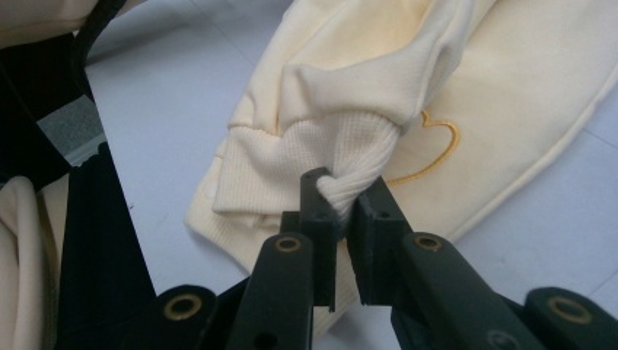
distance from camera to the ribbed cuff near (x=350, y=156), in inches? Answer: Approx. 3.8 inches.
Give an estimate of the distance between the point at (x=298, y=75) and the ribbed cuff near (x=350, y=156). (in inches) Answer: Approx. 2.1 inches.
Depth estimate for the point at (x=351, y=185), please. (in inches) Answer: Approx. 3.6 inches.
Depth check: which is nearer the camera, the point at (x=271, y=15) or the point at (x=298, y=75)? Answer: The point at (x=298, y=75).
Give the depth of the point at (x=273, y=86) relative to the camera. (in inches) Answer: Approx. 5.7 inches.
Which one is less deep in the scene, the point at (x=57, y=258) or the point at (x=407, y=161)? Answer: The point at (x=407, y=161).
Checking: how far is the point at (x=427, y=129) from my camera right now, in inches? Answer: Approx. 6.0 inches.
